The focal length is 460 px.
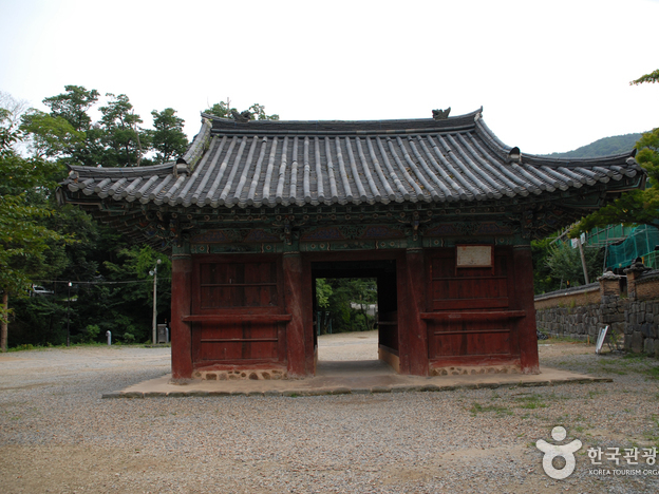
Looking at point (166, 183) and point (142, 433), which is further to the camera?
point (166, 183)

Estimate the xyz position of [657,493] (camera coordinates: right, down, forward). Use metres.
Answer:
(2.44, 1.83, 3.35)

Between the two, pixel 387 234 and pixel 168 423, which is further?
pixel 387 234

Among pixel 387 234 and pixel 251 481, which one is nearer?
pixel 251 481

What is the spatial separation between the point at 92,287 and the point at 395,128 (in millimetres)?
28988

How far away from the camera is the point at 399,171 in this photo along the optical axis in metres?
9.33

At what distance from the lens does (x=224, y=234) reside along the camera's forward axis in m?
8.75

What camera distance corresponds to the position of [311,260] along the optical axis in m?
8.95

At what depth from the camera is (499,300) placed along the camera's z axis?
873 centimetres

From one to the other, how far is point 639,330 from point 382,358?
24.3 feet

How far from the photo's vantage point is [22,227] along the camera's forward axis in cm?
808

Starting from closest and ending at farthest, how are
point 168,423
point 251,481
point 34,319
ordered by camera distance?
point 251,481 < point 168,423 < point 34,319

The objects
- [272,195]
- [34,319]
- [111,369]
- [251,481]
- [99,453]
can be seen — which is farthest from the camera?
[34,319]

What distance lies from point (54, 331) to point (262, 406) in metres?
30.0

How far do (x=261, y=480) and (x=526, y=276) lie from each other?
6.53 m

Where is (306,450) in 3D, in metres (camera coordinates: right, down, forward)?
(-0.23, 2.11, 4.75)

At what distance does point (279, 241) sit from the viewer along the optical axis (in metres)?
8.76

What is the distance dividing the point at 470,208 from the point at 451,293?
1.69 metres

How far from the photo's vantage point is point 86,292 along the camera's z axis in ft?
107

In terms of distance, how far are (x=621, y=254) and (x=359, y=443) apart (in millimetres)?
30307

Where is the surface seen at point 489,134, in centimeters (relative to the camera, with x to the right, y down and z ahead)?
(373, -262, 1057)

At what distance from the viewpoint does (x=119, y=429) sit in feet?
19.1

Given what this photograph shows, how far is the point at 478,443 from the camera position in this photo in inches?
186
